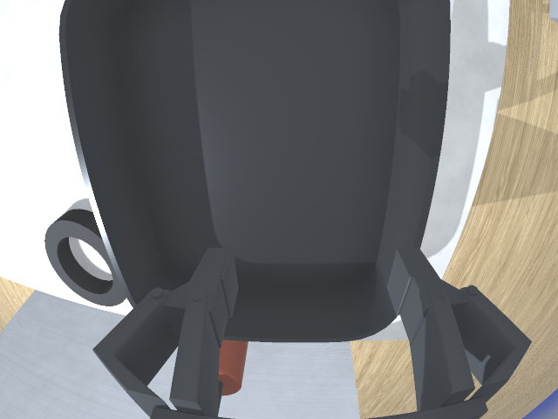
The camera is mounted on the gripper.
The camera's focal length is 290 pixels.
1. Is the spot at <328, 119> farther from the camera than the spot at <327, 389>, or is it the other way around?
The spot at <327, 389>.
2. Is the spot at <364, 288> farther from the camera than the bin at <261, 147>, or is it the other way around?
The spot at <364, 288>.
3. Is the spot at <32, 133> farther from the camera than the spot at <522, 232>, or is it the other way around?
The spot at <522, 232>.
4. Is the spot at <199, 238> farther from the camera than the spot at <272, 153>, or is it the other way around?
The spot at <199, 238>.
